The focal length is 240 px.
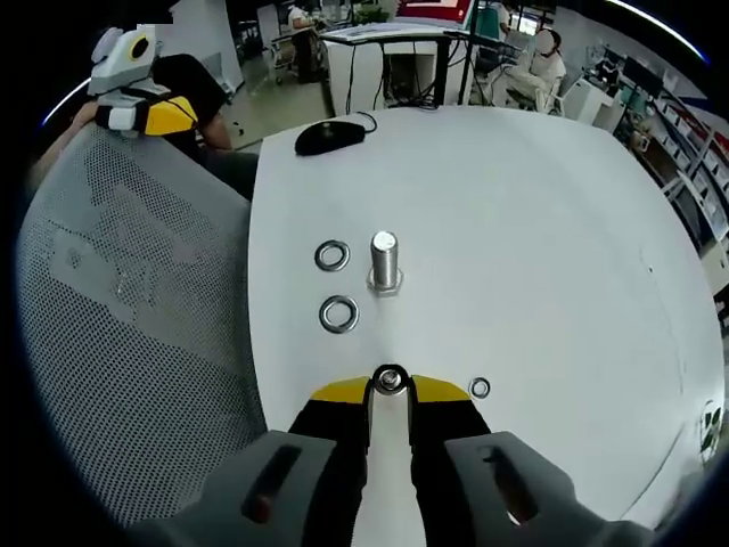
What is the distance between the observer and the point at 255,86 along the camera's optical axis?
2.951 metres

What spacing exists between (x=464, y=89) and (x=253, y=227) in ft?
6.344

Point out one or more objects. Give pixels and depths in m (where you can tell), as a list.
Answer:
- black mouse [330,136]: 0.314 m
- white worktop [547,228]: 0.253 m
- threaded stud [385,261]: 0.172 m
- small steel washer [390,380]

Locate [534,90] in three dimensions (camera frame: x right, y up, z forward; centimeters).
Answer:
(122.0, 143.6, 120.6)

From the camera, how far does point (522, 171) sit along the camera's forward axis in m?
0.307

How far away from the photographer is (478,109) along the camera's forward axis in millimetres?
417

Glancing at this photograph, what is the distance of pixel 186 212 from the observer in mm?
191

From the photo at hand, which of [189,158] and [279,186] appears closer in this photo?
[189,158]

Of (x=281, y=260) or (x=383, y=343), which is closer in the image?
(x=383, y=343)

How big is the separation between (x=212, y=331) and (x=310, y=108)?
2.617 m

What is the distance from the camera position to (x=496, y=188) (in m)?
0.285

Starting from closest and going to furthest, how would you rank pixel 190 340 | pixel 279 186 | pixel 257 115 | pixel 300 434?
pixel 300 434
pixel 190 340
pixel 279 186
pixel 257 115

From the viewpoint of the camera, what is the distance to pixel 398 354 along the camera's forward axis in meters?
0.191

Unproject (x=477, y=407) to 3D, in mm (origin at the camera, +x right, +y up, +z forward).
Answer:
(80, -113, 166)

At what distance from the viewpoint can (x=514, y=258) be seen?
0.764ft

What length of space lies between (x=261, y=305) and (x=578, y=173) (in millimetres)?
554

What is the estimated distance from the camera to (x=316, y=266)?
234 millimetres

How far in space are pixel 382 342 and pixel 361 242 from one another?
0.342ft
